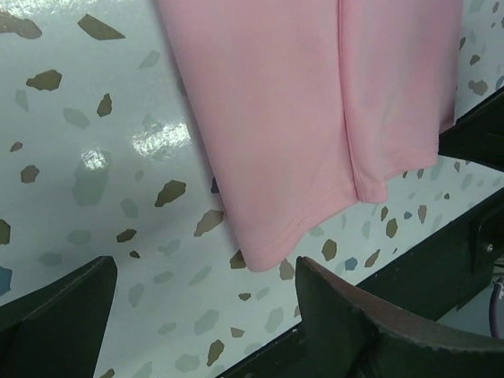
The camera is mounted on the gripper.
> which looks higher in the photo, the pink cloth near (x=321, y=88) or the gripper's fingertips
The pink cloth near (x=321, y=88)
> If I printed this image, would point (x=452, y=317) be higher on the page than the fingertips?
No
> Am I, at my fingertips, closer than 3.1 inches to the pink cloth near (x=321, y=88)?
No
